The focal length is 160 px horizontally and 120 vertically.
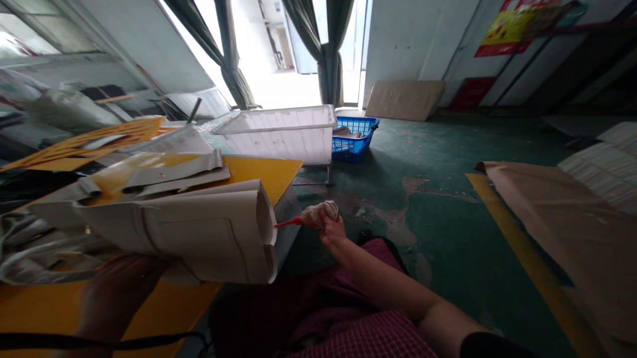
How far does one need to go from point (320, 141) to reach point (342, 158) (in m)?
0.765

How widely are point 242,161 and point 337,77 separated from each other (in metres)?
3.111

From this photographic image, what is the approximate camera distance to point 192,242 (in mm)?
252

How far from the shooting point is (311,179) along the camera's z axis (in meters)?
1.532

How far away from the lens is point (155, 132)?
145.7 centimetres

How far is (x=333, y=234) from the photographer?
364 millimetres

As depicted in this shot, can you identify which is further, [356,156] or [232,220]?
[356,156]

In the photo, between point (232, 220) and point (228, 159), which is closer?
point (232, 220)

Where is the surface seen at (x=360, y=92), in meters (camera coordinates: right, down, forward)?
(0.755, -2.321, 3.131)

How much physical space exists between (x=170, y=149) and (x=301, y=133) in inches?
48.92

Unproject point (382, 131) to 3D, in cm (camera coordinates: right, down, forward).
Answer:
(90.0, -98.7, 236.7)

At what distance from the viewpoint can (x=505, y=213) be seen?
107.9 centimetres

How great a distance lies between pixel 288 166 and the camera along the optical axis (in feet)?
2.094

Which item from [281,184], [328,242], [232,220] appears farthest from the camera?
[281,184]

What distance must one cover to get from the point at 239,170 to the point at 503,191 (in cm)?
172.8

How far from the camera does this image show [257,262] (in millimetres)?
275

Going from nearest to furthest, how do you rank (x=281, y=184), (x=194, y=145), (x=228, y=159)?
1. (x=281, y=184)
2. (x=228, y=159)
3. (x=194, y=145)

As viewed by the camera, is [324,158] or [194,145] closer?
[324,158]

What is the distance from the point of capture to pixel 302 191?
1.382 metres

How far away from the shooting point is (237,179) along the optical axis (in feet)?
2.040

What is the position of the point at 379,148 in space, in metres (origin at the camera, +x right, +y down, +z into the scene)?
(0.726, -0.545, 1.996)

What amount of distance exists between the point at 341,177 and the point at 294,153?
64.5 cm

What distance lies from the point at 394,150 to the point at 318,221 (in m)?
1.881
